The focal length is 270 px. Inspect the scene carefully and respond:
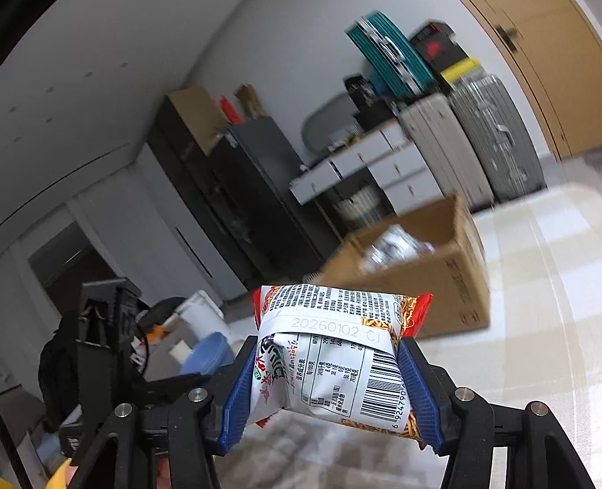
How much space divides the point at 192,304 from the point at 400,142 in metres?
1.60

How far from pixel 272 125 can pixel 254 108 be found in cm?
32.8

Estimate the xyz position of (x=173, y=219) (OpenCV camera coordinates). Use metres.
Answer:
(-1.922, -0.414, 3.735)

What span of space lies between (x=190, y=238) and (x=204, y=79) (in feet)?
7.31

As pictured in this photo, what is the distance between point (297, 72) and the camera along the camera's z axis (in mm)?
2349

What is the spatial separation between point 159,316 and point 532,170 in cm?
294.6

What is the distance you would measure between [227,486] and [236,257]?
318.7 centimetres

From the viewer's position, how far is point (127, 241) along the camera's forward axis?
3386mm

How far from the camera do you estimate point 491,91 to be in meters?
1.17

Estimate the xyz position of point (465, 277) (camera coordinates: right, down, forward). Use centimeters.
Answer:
(15.9, 2.9, 22.7)

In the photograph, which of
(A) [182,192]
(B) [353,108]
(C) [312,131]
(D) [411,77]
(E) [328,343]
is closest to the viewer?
(E) [328,343]

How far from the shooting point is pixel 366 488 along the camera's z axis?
15.6 centimetres

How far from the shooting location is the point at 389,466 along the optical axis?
0.544ft

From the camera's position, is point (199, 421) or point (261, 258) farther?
point (261, 258)

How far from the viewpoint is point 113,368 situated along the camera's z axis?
0.430 ft

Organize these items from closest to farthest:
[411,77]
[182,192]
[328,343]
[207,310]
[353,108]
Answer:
[328,343]
[207,310]
[411,77]
[353,108]
[182,192]

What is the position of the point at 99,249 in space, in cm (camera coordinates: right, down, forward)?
(-287.9, -2.9, 307.1)

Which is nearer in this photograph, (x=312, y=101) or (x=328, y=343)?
(x=328, y=343)

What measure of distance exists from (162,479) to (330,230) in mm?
2451

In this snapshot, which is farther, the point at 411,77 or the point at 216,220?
the point at 216,220

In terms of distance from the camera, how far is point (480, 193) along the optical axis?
1.51m

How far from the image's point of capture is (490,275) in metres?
0.30

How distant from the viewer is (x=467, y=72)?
4.291ft
